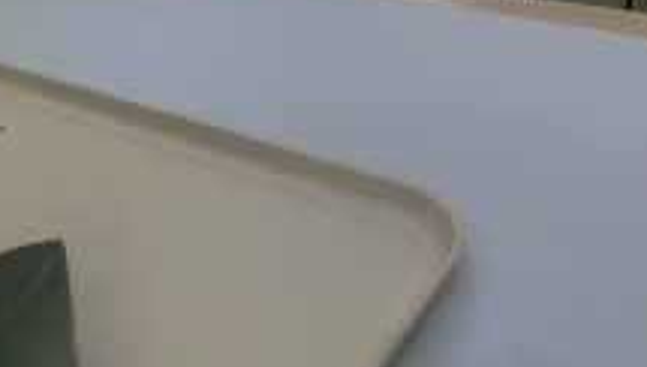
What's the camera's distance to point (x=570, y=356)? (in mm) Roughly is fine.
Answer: approximately 203 mm
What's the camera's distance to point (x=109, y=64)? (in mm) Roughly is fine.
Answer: approximately 400 mm
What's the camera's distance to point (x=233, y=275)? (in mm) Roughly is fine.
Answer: approximately 235 mm
